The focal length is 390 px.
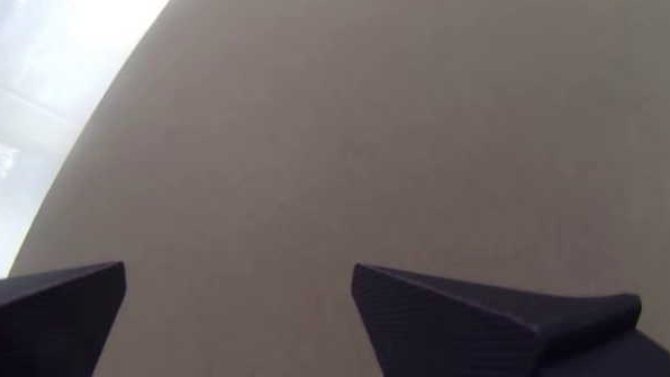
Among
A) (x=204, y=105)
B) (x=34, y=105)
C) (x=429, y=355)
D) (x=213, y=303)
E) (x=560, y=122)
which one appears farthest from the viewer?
(x=34, y=105)

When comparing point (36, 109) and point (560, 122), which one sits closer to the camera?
point (560, 122)

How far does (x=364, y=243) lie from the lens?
0.864 ft

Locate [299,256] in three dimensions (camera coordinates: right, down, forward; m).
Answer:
(-0.025, 0.048, 0.277)

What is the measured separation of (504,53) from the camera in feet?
0.862

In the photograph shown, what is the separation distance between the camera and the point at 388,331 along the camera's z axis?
95 millimetres

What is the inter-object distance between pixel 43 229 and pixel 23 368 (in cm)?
46.6

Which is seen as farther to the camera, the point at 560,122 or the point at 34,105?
the point at 34,105

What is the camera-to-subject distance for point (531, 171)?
9.35 inches

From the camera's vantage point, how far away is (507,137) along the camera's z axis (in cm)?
24.8

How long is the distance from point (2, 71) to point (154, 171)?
1.074ft

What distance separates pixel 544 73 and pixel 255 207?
0.806ft

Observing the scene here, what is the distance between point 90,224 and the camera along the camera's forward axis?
359 millimetres

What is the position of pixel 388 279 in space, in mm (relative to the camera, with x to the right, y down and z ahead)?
(14, 22, 94)

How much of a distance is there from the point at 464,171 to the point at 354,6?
0.572 feet

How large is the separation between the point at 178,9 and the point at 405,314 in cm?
44.8

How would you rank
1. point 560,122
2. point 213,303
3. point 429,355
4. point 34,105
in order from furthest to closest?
point 34,105, point 213,303, point 560,122, point 429,355

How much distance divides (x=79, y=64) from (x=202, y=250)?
408 millimetres

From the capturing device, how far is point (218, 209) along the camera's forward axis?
0.310 metres

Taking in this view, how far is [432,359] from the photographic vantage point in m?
0.076

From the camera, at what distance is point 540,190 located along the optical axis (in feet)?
0.763

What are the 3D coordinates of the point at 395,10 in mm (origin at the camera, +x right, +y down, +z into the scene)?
(57, -147, 304)

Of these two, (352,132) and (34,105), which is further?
(34,105)
